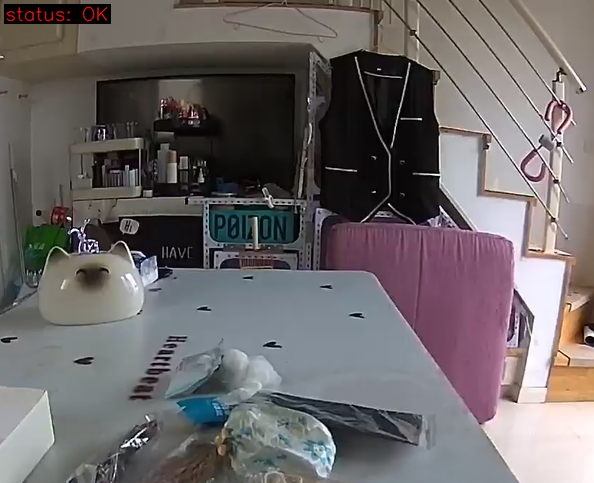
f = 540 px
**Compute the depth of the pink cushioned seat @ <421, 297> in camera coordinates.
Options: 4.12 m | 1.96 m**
1.96 m

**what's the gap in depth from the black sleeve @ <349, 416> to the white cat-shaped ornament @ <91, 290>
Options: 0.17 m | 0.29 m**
0.29 m

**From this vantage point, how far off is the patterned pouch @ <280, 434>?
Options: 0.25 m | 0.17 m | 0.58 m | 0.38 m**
0.38 m

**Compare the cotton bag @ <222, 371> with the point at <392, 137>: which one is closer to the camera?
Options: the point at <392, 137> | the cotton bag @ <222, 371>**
the cotton bag @ <222, 371>

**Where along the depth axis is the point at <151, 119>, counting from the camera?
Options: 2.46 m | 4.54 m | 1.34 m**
2.46 m

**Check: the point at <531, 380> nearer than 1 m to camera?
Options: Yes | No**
No

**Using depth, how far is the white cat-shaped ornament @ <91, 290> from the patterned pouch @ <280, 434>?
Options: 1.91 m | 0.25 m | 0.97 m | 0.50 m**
0.50 m

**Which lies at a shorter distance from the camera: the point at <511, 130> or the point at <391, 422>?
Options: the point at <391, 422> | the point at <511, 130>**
the point at <391, 422>

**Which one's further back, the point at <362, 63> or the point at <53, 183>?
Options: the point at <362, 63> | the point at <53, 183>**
the point at <53, 183>

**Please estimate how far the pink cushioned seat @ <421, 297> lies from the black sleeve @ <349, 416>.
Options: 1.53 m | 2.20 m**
1.53 m

